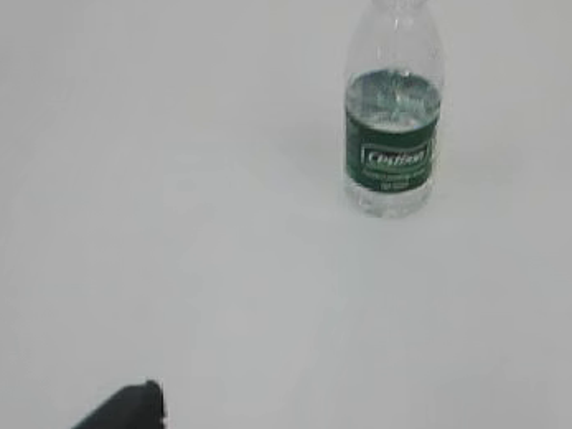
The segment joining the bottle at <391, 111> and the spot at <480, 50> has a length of 22.4 cm.
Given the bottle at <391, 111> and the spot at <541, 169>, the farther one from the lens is the spot at <541, 169>.
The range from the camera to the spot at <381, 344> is 47.0 cm.
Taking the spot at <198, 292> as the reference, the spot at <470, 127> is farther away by 9.0 cm.
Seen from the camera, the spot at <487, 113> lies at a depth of 60.4 cm.
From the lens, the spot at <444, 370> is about 45.5 cm away.
